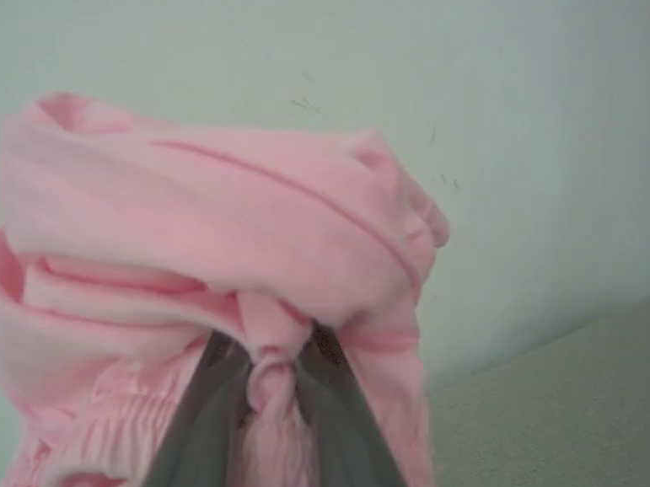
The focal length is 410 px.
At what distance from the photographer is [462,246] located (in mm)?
564

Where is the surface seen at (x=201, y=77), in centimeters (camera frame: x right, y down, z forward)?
(-11.0, -14.7, 36.8)

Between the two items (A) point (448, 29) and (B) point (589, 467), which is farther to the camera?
(A) point (448, 29)

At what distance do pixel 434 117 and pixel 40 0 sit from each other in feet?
1.267

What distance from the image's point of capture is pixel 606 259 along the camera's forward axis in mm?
709

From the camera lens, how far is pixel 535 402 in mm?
470

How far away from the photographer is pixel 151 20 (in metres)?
0.339

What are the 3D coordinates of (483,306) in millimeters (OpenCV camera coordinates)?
(232, 93, 622)

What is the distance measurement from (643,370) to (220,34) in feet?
1.962

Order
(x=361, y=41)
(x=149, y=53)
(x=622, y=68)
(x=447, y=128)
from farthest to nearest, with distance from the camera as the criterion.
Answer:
(x=622, y=68) → (x=447, y=128) → (x=361, y=41) → (x=149, y=53)

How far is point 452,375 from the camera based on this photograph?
647mm

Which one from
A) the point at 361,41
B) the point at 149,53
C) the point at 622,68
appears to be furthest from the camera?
the point at 622,68

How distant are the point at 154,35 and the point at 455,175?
0.361 m

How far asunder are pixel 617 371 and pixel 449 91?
39.0 centimetres

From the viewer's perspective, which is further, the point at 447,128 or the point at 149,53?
the point at 447,128

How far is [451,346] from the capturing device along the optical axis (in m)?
0.625

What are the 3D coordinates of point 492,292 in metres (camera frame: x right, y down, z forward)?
(0.245, 0.073, 0.622)

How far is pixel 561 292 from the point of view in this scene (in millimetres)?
690

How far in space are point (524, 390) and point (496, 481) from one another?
15.1cm

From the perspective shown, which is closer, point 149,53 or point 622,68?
point 149,53

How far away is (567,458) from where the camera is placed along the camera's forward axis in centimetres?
38.9

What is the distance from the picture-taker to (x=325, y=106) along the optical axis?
42.4 centimetres
